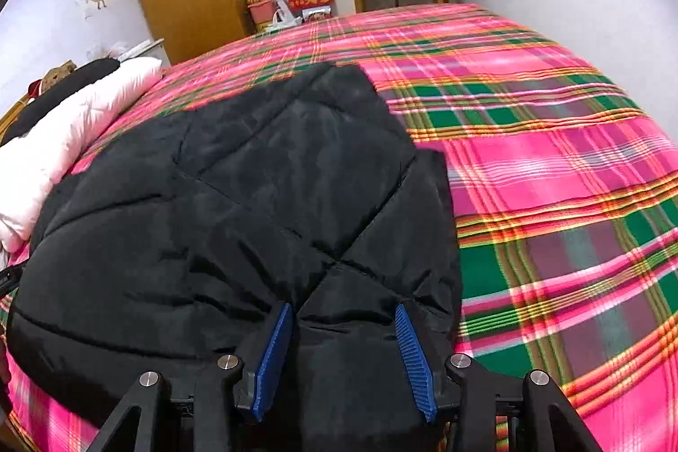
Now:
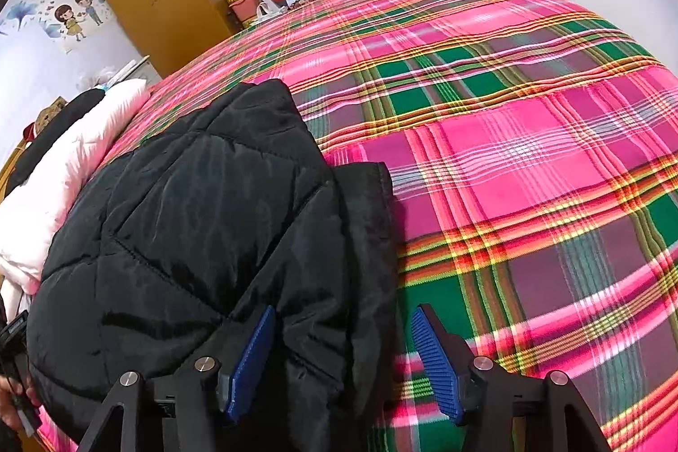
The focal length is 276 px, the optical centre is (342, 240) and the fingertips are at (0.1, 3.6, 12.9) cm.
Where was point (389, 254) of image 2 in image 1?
[452, 223]
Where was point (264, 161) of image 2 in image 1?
[373, 131]
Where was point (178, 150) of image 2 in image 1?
[274, 110]
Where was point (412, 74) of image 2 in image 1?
[444, 98]
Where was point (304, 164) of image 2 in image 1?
[403, 140]
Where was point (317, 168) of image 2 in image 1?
[412, 146]
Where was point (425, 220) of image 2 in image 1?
[466, 205]
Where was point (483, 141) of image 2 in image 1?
[503, 158]
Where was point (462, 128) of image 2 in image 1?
[487, 146]
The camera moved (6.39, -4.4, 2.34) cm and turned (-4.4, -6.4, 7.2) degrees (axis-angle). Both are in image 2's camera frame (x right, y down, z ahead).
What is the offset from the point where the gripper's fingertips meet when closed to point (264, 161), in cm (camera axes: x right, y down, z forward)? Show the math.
In image 1: (373, 131)
Lens distortion: small
Corrected for the turn = (373, 131) rotated by (4.4, 6.4, -7.2) degrees = (390, 98)
Parallax in x = 390 - 264 = 126 px
Pixels from centre = 390 - 342 = 48 px
Depth = (focal length * move right - pixels from centre * move ahead) / parallax = (276 * 6.39 - 48 * 2.34) / 126 = (1763.64 - 112.32) / 126 = 1651.32 / 126 = 13.1 cm
Right of the camera ≈ -3.9 cm
Down from the camera ≈ -4.0 cm
Offset = (right, down, depth) - fingertips = (-3.9, -4.0, 13.1) - (0.1, 3.6, 12.9) = (-4.0, -7.6, 0.2) cm
Is that point where the fingertips would close? no
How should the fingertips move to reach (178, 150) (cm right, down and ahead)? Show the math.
In image 1: (274, 110)
Lens distortion: too large to triangulate
Depth by eye ≈ 14.1 cm
Right of the camera ≈ -10.1 cm
Down from the camera ≈ -5.5 cm
Offset = (right, down, depth) - fingertips = (-10.1, -5.5, 14.1) - (0.1, 3.6, 12.9) = (-10.2, -9.1, 1.2) cm
Is that point where the fingertips would close? no
